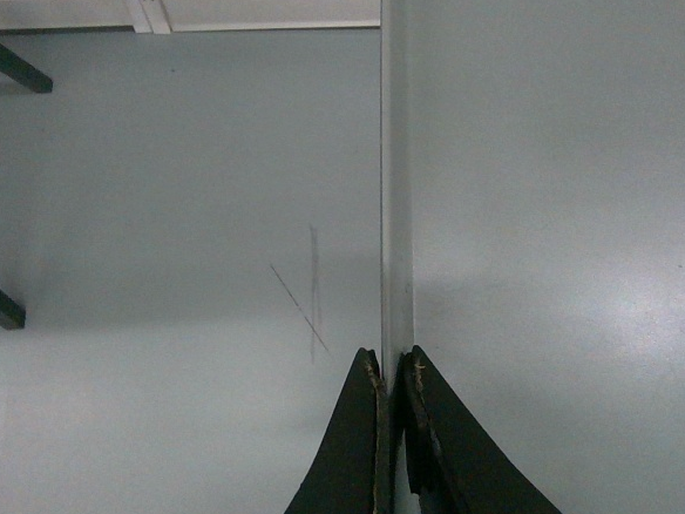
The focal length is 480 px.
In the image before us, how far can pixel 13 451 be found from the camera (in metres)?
0.776

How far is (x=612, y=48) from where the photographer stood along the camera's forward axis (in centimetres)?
12.9

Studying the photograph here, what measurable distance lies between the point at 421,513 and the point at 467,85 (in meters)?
0.104

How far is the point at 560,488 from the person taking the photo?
3.75 inches

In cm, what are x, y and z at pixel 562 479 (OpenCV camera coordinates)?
(4.8, 4.9, 10.2)

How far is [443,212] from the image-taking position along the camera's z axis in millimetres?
117

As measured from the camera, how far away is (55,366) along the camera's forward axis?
35.05 inches

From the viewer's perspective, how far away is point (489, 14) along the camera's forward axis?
132 mm

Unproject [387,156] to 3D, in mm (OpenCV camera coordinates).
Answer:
(11, -25, 120)

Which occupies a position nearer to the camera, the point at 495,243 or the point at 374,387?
the point at 374,387

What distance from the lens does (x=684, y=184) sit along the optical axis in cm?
12.2

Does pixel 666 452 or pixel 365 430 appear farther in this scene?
pixel 666 452

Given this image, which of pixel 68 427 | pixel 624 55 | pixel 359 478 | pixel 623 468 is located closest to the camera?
pixel 359 478

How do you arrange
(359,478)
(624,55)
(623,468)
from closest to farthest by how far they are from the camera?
(359,478) → (623,468) → (624,55)

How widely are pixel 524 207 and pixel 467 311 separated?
1.21 inches

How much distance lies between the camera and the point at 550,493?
8.2cm

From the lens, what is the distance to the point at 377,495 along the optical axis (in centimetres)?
7.8

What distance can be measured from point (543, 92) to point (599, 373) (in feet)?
0.240

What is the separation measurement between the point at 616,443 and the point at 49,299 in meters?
0.968

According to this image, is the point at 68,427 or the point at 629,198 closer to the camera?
the point at 629,198

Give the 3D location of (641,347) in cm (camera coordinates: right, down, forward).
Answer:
(6.9, 2.1, 10.8)

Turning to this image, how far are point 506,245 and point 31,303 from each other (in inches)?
39.16

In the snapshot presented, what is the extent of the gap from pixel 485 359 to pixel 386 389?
37mm
